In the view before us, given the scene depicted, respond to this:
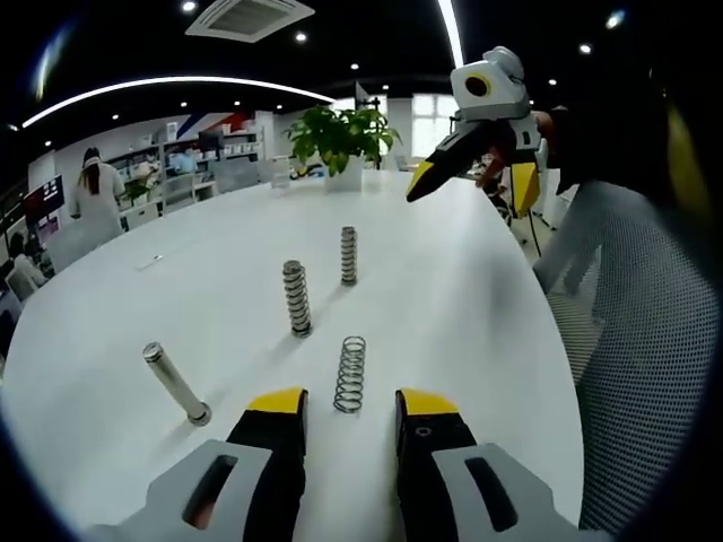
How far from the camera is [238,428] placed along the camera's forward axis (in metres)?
0.07

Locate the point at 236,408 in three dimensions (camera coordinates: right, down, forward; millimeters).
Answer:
(-73, 78, 117)

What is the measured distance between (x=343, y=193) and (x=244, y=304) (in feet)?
2.00

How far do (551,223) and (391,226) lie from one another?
14.468 ft

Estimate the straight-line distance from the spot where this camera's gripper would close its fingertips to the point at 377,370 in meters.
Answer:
0.03

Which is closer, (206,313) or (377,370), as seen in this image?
(377,370)

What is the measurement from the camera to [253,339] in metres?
0.17

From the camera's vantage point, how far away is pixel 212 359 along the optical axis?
14.9 centimetres

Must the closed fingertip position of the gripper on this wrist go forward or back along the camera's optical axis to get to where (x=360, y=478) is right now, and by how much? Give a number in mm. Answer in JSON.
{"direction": "back", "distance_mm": 30}

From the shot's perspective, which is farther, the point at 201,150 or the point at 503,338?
the point at 201,150

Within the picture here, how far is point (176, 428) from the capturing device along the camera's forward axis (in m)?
0.09

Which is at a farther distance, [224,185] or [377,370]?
[224,185]

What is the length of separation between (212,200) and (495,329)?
3.651 ft

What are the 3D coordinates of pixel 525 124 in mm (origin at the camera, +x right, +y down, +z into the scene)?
(161, -148, 148)

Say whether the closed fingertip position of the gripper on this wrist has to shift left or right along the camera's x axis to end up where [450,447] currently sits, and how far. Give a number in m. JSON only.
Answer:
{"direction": "right", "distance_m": 0.027}

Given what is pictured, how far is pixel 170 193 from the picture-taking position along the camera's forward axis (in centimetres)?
201.3

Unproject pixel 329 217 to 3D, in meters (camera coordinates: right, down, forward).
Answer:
(-0.057, -0.128, 0.478)

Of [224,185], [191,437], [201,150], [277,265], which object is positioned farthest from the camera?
[201,150]

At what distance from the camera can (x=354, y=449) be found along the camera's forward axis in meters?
0.10

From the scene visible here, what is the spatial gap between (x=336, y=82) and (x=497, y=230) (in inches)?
214.28

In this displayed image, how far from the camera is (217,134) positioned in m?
2.91

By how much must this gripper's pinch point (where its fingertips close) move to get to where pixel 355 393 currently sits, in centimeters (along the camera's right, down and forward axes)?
(-0.5, 0.9, 1.5)

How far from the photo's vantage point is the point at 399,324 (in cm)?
18.7

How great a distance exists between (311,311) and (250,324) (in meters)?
0.06

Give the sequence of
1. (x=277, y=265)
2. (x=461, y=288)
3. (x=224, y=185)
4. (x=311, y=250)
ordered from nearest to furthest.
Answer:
(x=461, y=288) → (x=277, y=265) → (x=311, y=250) → (x=224, y=185)

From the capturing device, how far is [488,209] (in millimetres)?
603
